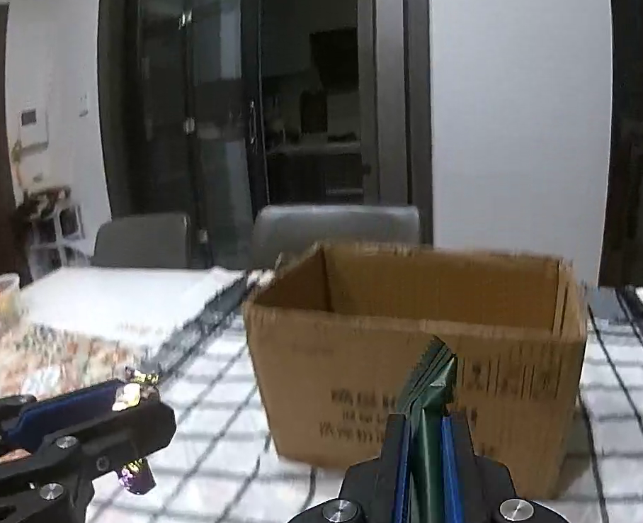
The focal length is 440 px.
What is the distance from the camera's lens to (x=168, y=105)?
185.0 cm

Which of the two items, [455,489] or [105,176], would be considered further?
[105,176]

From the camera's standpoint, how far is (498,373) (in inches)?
9.26

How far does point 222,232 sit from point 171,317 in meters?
1.291

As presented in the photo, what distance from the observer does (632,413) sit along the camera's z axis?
0.323m

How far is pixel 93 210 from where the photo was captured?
206.9 cm

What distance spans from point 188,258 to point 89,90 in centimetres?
152.7

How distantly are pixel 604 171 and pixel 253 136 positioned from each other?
130.5 cm

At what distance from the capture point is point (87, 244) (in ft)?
6.894

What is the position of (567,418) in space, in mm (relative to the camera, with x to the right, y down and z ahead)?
(150, 97, 227)

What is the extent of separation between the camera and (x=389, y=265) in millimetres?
400

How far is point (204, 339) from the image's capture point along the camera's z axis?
0.603 meters

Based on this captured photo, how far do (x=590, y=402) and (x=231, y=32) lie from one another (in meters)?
1.795

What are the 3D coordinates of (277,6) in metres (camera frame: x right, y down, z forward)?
(-0.508, -2.251, 3.420)

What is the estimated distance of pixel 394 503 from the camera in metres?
0.078

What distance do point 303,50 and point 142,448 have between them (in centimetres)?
386.4

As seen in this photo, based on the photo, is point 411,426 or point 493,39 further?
point 493,39

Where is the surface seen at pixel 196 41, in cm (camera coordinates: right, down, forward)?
(-59.2, -95.3, 169.3)

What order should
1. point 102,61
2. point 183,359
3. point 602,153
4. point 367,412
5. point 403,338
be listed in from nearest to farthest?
point 403,338
point 367,412
point 183,359
point 602,153
point 102,61

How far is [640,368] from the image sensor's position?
0.386m

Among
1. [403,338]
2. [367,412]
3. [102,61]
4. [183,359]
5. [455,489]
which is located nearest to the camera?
[455,489]

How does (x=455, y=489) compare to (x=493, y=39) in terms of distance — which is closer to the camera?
(x=455, y=489)

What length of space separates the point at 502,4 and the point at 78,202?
2142 millimetres
